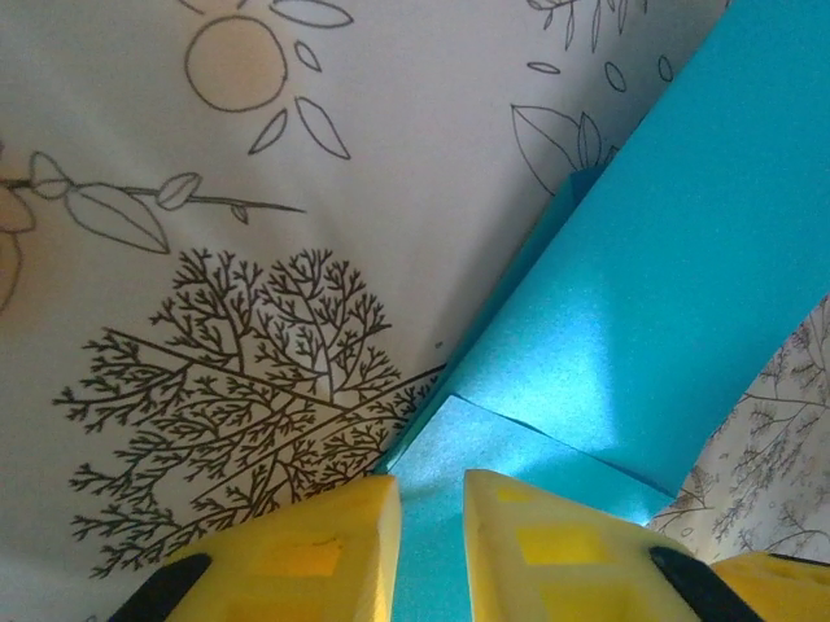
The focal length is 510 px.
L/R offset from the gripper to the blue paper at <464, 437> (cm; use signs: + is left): -0.7
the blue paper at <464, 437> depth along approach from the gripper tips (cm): 0.7
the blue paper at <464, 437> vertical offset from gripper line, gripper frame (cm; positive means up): 0.8
